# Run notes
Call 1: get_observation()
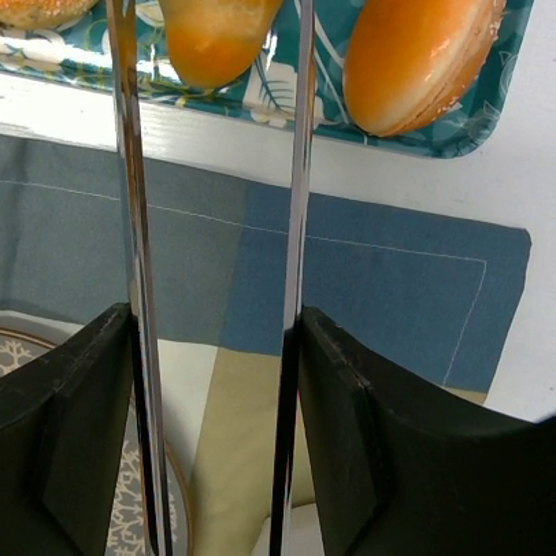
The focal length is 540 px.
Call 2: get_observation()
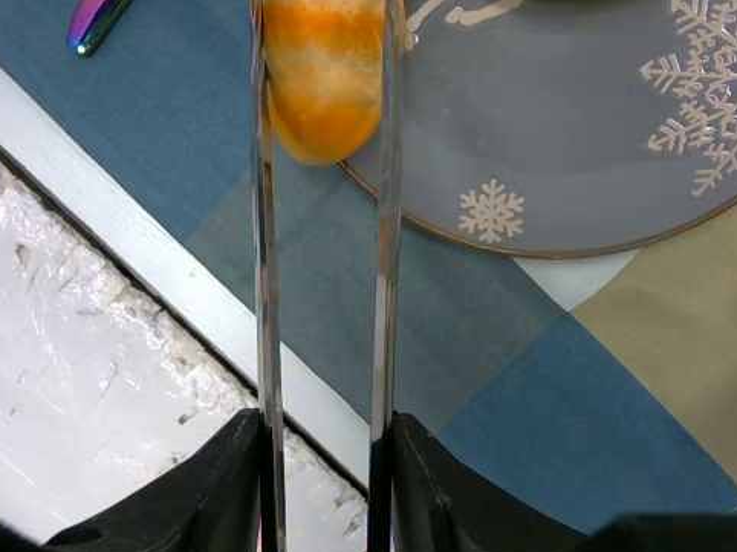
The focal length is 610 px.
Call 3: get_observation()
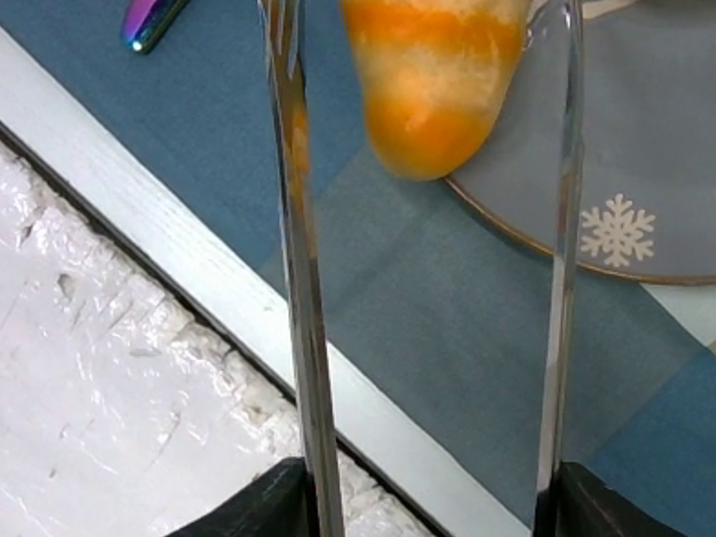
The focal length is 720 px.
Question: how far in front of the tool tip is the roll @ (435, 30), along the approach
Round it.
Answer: In the gripper's forward direction, the gap from the tips to the roll @ (435, 30) measures 12 cm.

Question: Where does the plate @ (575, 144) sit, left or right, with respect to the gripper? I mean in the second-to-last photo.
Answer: For alignment with the plate @ (575, 144), the direction of travel is right.

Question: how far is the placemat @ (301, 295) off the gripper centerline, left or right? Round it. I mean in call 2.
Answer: Laterally, the placemat @ (301, 295) lies away from the gripper tips by 1 cm left.

